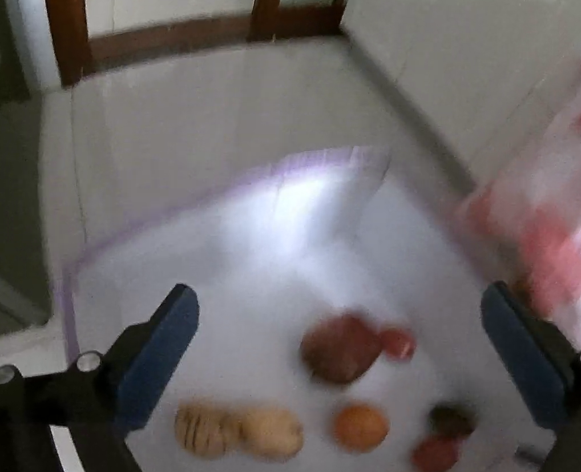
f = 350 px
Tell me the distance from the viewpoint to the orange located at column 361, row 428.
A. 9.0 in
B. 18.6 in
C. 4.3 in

A

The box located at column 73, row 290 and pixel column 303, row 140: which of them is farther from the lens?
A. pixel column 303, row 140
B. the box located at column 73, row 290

A

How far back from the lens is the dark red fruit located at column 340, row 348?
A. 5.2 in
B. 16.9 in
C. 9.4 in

C

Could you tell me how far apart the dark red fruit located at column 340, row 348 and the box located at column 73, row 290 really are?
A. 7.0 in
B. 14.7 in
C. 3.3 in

A

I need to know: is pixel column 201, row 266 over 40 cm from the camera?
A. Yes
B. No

B

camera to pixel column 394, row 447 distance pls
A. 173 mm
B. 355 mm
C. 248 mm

C

